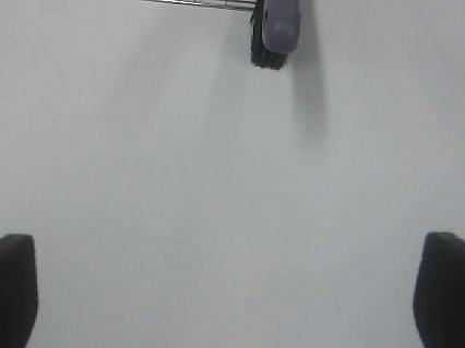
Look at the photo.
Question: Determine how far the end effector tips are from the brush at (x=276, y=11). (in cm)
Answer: approx. 30.7 cm

